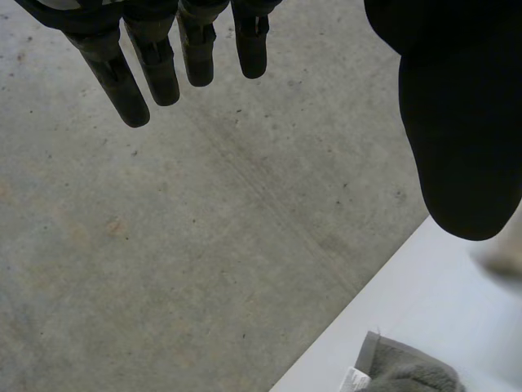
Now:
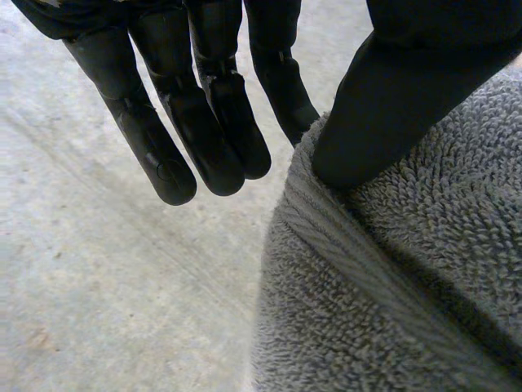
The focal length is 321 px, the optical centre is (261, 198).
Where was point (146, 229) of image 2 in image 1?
[217, 140]
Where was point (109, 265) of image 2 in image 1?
[178, 170]
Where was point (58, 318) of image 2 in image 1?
[129, 210]
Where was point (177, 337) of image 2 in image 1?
[235, 251]
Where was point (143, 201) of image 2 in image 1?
[217, 112]
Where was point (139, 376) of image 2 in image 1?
[195, 279]
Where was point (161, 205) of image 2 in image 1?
[236, 118]
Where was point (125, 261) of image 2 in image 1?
[193, 168]
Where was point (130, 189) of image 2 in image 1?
[206, 99]
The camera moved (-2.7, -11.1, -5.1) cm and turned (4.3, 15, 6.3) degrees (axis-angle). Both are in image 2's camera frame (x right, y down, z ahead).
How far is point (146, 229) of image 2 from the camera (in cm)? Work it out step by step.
In image 1: (217, 140)
Lens distortion: small
Corrected for the turn = (217, 140) rotated by (-4.3, -15, -6.3) degrees = (122, 172)
Parallax in y = 172 - 229 = -57 px
Pixels from centre = 172 - 198 = -26 px
Depth = (focal length · move down - pixels from centre · move ahead) / parallax = (321 · (-11.1) - (-26) · (-5.1)) / (-57) = (-3563.1 - 132.6) / (-57) = -3695.7 / (-57) = 64.8 cm
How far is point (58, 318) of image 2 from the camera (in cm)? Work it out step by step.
In image 1: (129, 210)
Lens distortion: small
Corrected for the turn = (129, 210) rotated by (-4.3, -15, -6.3) degrees = (19, 260)
Parallax in y = 260 - 318 = -58 px
Pixels from centre = 260 - 198 = 62 px
Depth = (focal length · move down - pixels from centre · move ahead) / parallax = (321 · (-11.1) - 62 · (-5.1)) / (-58) = (-3563.1 - (-316.2)) / (-58) = -3246.9 / (-58) = 56.0 cm
